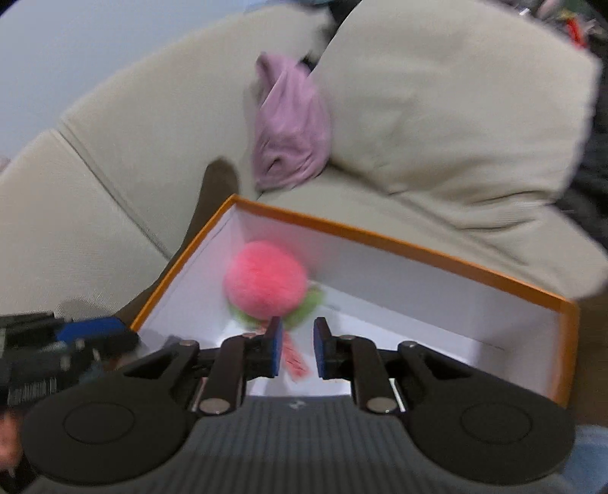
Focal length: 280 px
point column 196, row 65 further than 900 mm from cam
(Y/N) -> N
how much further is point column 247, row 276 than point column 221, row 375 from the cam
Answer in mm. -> ~197 mm
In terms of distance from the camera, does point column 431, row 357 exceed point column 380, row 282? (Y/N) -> N
